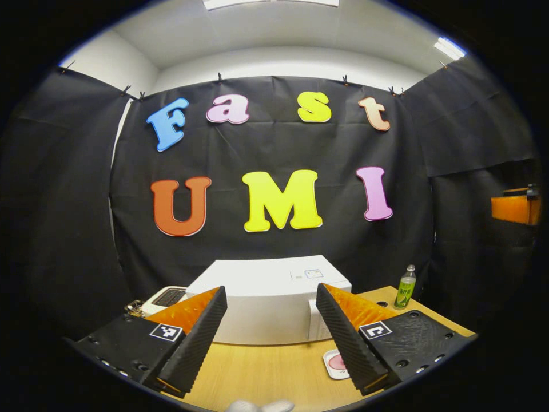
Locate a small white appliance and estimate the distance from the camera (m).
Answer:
[164,297], 0.406 m

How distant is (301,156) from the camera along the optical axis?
79.7 centimetres

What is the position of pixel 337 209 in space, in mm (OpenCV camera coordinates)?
(280, 15, 776)

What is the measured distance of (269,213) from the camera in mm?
766

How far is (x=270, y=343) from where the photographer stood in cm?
35.1

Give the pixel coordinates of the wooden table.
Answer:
[264,372]

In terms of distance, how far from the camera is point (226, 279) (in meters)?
0.425

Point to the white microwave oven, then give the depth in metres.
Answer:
[270, 297], 0.346 metres

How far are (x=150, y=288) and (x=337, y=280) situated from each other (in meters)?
0.854

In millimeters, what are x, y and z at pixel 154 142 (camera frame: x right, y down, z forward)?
(-602, -364, 726)

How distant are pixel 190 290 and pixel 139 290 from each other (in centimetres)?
64.3

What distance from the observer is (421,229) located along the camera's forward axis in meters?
0.731

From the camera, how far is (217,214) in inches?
29.19

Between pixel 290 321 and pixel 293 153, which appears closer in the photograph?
pixel 290 321

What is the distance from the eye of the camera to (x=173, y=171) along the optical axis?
0.734m

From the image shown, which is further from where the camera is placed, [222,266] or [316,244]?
[316,244]

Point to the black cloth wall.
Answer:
(52,229)

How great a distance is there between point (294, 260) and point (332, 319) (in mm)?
483

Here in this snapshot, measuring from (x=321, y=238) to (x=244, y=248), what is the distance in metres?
0.333

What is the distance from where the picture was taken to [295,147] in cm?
79.8
